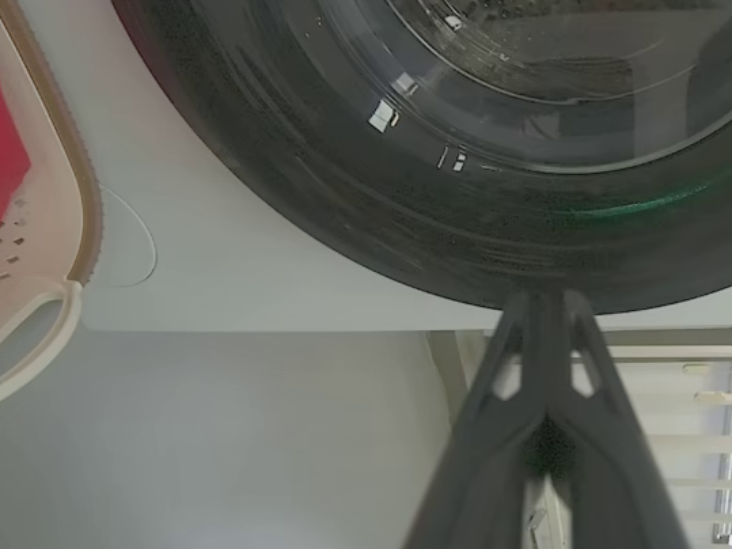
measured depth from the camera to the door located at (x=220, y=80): 44.3 centimetres
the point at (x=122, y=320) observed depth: 60.0 centimetres
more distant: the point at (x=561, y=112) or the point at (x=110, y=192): The point at (x=110, y=192)
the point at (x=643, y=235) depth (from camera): 42.9 centimetres
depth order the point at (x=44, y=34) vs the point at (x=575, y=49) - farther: The point at (x=44, y=34)
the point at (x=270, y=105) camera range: 44.8 centimetres
